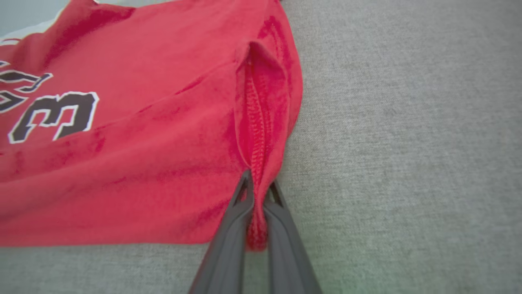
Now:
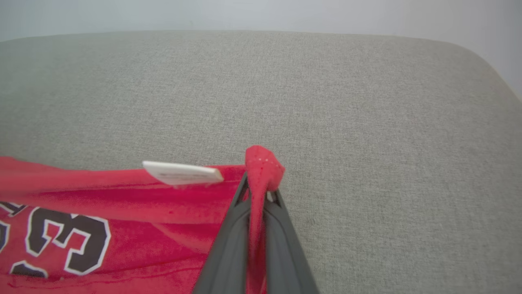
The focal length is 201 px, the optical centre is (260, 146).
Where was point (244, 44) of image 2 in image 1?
out of view
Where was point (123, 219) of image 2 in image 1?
[134, 156]
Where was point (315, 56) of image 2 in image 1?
out of view
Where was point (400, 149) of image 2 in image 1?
[462, 25]
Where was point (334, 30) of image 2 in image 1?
out of view
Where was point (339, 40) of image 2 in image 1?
out of view
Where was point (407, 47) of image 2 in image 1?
out of view
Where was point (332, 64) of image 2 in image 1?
out of view
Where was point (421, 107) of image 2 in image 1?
out of view
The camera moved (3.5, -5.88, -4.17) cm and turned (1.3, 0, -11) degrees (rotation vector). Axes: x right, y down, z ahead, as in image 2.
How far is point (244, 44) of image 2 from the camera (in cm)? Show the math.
Same point in image 1: out of view, so can't triangulate
Depth by eye ≈ 29.3 cm
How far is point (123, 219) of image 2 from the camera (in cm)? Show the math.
Same point in image 1: (134, 156)
Lens distortion: small
Without the rotation = (134, 156) rotated by (-1.3, 0, 11) degrees = (134, 136)
Shift in y = 136 - 219 = -83 px
Pixels from centre = 136 - 146 = -10 px
Depth = (focal length × move down - pixels from centre × move ahead) / shift = (201 × (-5.88) - (-10) × (-4.17)) / (-83) = (-1181.88 - 41.7) / (-83) = -1223.58 / (-83) = 14.7 cm
